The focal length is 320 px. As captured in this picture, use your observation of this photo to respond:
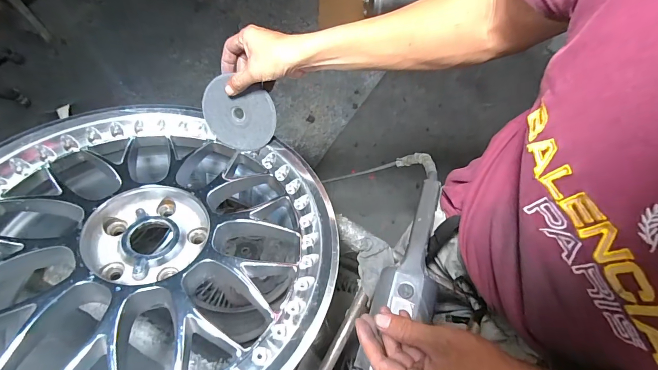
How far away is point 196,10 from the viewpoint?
157.5 centimetres

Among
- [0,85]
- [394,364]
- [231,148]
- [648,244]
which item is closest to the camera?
[648,244]

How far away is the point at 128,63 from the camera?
57.80 inches

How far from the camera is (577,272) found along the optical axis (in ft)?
0.800

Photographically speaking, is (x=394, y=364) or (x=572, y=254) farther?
(x=394, y=364)

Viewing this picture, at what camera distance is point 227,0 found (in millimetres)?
1581

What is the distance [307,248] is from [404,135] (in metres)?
1.035

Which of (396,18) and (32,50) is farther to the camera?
(32,50)

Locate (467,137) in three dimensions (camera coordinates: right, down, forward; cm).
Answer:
(56.1, -19.1, 133.5)

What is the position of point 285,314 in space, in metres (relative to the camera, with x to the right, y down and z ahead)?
(-0.054, 0.158, 0.389)

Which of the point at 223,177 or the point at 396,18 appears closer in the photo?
the point at 396,18

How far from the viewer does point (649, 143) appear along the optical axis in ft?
0.570

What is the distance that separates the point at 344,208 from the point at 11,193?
3.271ft

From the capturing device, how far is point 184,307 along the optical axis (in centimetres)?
34.2

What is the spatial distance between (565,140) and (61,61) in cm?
192.3

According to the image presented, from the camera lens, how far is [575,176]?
0.214 metres

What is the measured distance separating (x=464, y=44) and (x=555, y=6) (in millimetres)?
113

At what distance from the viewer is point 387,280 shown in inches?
19.37

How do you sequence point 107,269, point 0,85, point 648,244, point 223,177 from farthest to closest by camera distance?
point 0,85
point 223,177
point 107,269
point 648,244

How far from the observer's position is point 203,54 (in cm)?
151.0

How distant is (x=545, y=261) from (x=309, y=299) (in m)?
0.235

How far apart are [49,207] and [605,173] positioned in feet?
1.848

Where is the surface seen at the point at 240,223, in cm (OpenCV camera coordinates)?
(-11.9, 5.2, 42.8)
